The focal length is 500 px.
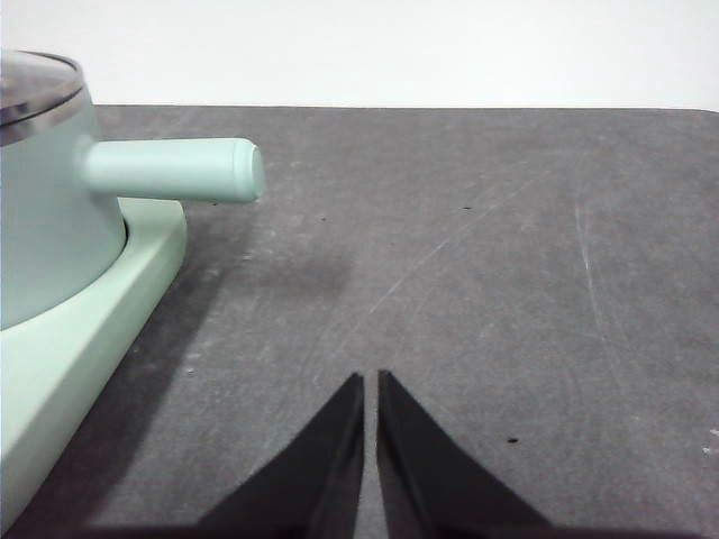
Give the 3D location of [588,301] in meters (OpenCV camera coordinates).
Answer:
(0.147, 0.023, 0.340)

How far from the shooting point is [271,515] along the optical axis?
6.8cm

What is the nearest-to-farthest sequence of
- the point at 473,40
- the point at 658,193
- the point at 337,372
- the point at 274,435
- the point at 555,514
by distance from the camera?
the point at 555,514
the point at 274,435
the point at 337,372
the point at 658,193
the point at 473,40

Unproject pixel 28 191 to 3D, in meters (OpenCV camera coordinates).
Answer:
(-0.148, -0.033, 0.221)

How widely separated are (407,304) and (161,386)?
6.17 inches

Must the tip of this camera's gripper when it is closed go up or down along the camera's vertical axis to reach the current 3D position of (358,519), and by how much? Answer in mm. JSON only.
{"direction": "down", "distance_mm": 78}

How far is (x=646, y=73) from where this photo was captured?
657 millimetres

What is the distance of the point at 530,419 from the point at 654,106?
594 millimetres

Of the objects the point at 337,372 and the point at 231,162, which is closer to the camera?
the point at 231,162

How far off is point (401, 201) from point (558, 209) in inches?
5.47

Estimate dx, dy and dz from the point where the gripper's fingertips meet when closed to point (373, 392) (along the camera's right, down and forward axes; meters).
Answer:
(0.002, 0.038, 0.152)

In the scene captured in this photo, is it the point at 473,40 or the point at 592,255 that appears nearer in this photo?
the point at 592,255

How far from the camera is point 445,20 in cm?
63.9

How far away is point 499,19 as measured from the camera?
63.4 cm

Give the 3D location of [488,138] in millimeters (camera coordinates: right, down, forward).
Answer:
(141, -152, 597)

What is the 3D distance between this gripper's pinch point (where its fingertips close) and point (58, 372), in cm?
15.7

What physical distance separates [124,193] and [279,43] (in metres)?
0.488

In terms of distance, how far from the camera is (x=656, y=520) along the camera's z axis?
21.5 cm

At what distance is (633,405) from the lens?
26.7 cm

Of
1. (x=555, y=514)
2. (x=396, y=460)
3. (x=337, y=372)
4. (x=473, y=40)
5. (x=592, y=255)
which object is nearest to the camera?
(x=396, y=460)

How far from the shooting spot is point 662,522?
21.5cm

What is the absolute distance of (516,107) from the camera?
69.2cm

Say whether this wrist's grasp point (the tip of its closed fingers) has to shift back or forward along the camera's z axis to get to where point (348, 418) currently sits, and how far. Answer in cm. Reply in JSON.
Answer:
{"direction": "back", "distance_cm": 2.7}

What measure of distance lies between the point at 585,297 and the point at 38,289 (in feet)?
1.048

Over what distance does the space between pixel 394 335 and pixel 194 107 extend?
1.752ft

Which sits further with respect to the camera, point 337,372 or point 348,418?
point 337,372

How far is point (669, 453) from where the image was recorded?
0.243 metres
